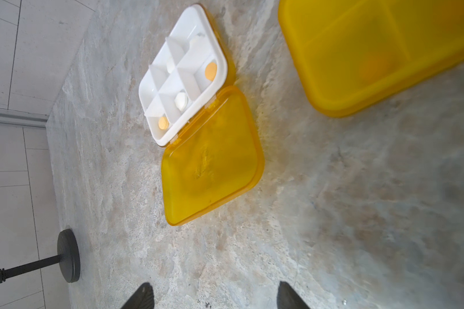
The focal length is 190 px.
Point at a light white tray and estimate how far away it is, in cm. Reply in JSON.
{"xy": [161, 86], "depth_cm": 18.0}
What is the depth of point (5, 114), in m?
0.536
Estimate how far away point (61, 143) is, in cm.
48.4
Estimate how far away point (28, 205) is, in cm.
56.2
